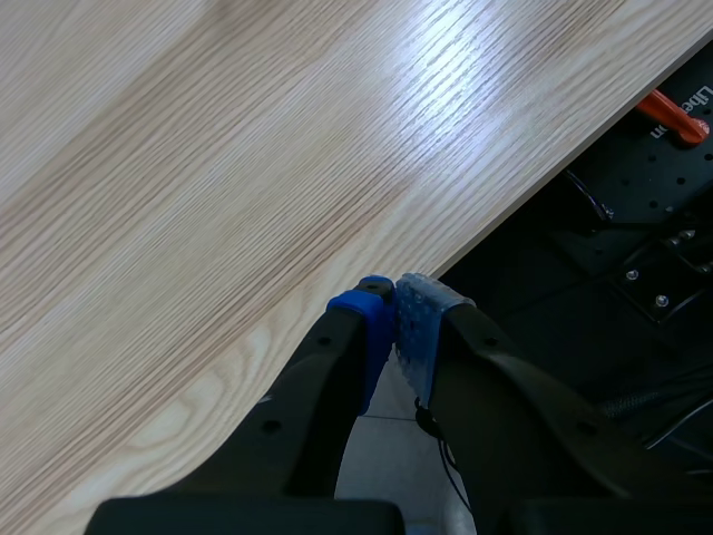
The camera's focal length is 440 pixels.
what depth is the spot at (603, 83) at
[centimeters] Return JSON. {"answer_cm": 18.8}
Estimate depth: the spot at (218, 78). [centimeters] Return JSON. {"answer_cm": 24.1}
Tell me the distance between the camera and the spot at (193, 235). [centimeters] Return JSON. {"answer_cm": 22.8}
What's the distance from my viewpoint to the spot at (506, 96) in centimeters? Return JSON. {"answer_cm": 19.8}
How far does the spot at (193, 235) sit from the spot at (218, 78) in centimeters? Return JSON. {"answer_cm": 9.0}
